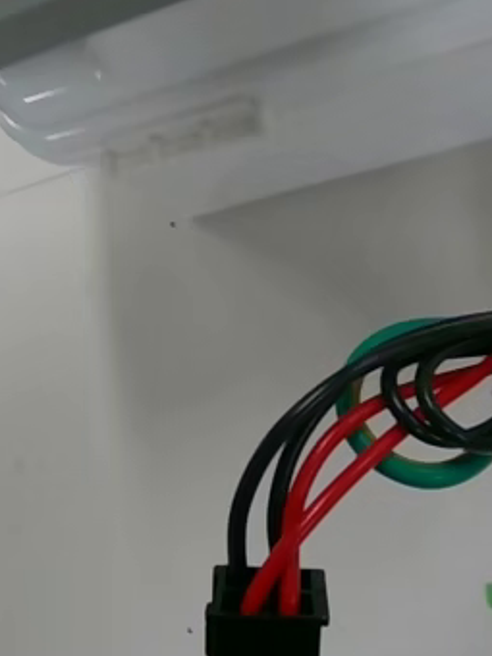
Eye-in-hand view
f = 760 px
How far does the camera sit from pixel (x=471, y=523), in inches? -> 10.1 inches.
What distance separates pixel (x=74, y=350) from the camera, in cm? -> 32.3 centimeters.
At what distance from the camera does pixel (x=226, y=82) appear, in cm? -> 19.4 centimeters.
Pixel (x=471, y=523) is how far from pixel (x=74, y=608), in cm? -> 15.8 centimeters.
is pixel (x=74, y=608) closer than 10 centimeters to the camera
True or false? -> False.
